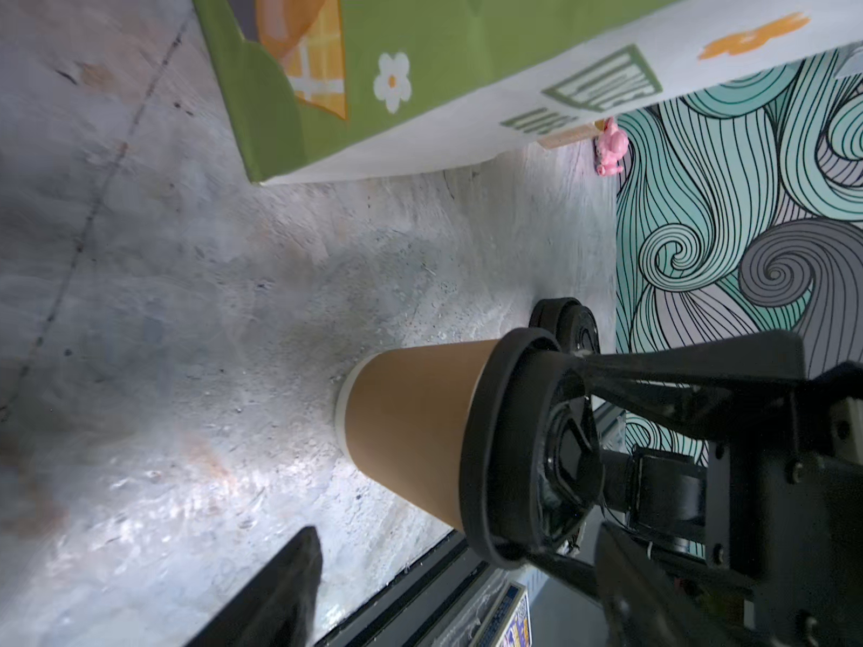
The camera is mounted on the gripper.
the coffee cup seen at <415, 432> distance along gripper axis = 4.9 centimeters
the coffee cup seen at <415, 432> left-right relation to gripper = left
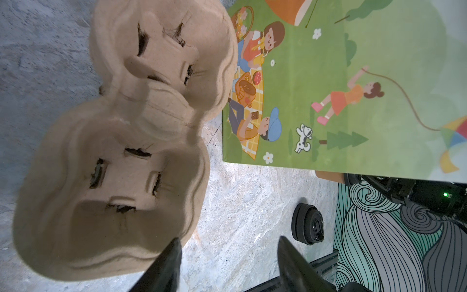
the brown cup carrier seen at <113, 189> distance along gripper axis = 4.8 centimeters
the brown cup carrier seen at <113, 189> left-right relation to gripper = left
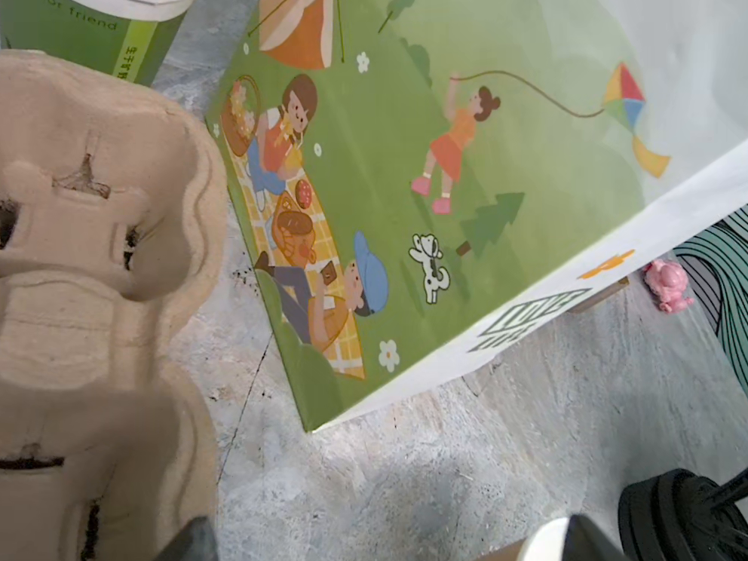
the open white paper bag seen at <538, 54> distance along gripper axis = 11.5 centimeters
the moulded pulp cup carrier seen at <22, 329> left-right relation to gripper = left
